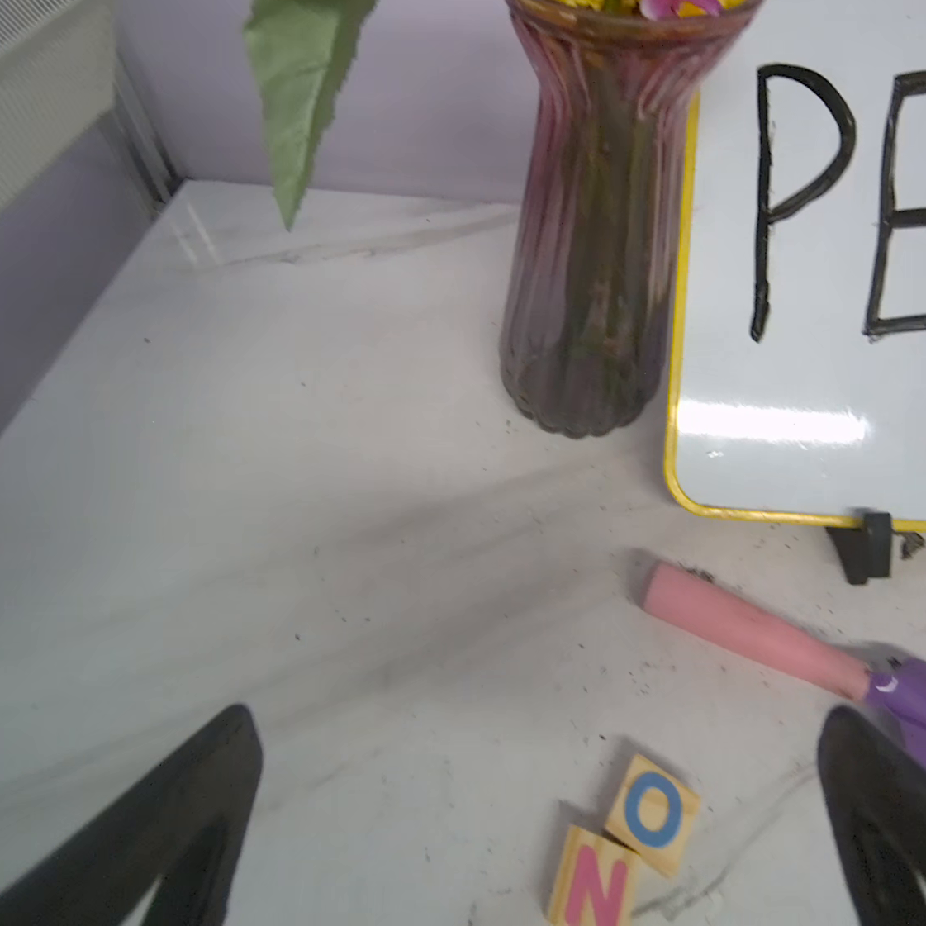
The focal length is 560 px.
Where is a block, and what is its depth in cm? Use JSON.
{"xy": [655, 807], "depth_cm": 22.7}
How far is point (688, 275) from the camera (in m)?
0.293
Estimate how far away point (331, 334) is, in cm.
39.4
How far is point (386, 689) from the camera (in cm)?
26.3
